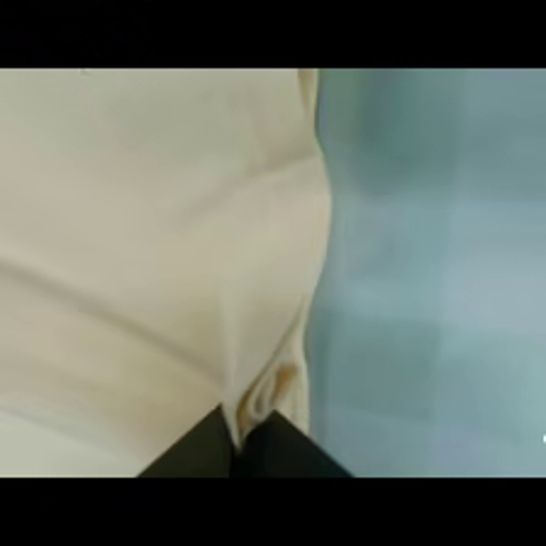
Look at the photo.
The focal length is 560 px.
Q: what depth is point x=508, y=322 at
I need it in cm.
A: 17.6 cm
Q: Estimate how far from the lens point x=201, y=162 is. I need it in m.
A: 0.193 m
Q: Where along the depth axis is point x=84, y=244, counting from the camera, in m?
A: 0.221 m
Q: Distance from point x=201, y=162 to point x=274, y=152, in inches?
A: 1.0 in
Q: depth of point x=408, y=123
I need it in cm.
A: 16.0 cm
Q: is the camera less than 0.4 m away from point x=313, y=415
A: yes
